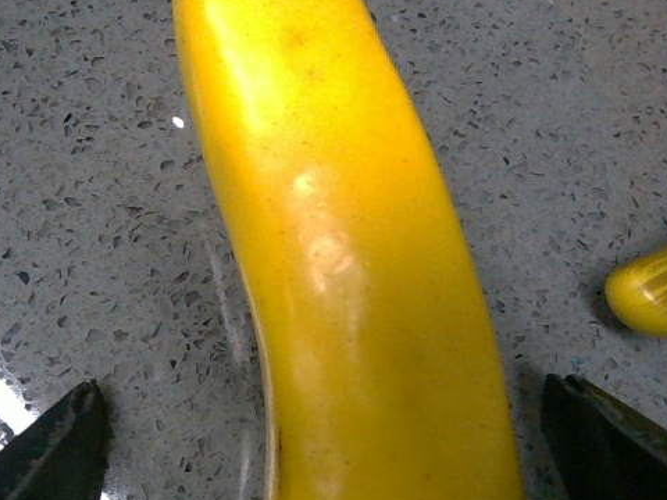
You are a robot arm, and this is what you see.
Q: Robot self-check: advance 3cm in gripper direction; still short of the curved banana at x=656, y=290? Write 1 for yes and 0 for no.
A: 0
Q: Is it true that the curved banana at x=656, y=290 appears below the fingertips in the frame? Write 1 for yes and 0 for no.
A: 0
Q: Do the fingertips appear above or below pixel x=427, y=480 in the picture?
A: above
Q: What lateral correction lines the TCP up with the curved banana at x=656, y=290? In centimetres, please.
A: right: 7.1cm
